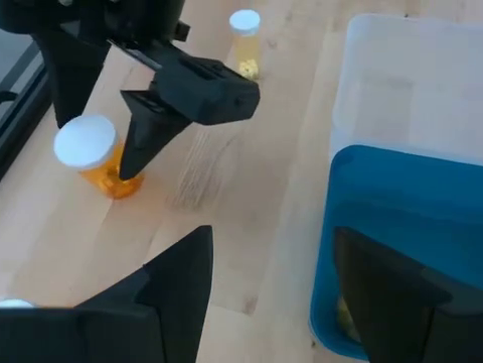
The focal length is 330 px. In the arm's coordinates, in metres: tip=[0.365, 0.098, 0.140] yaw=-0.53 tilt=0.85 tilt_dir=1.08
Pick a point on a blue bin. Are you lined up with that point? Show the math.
Blue bin: pixel (444, 203)
Going straight down, the gripper lands at: (270, 306)
Error right in the image ≈ 0.135 m
Error up in the image ≈ 0.069 m
Image right, in the arm's axes = (cos(yaw), sin(yaw)) = (cos(-0.53), sin(-0.53)) = (0.863, -0.506)
Image up, in the arm's axes = (-sin(yaw), cos(yaw)) = (0.506, 0.863)
Move = error right · image right + error up · image up = 0.135 · (0.863, -0.506) + 0.069 · (0.506, 0.863) = (0.151, -0.009) m
New position = tip + move = (0.365, 0.098) + (0.151, -0.009) = (0.516, 0.089) m
Length of the move = √(0.151² + (-0.009)²) = 0.151 m
Lined up (within 0.02 m)? 0.151 ≥ 0.02, so no
